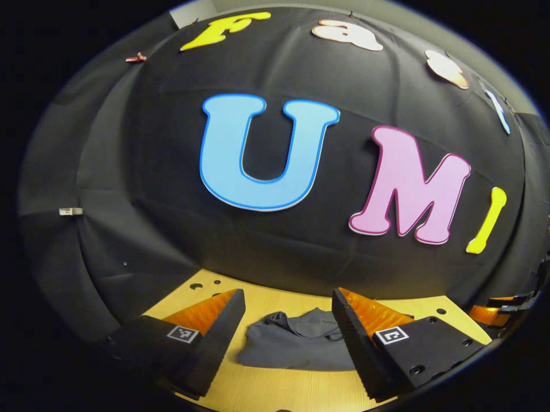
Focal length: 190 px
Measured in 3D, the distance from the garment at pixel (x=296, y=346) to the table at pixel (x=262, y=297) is 22.8 cm.
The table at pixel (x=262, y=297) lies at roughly 52.7 cm from the camera.
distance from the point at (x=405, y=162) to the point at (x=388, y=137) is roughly 8.1 cm
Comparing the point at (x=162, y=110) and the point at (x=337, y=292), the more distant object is the point at (x=162, y=110).
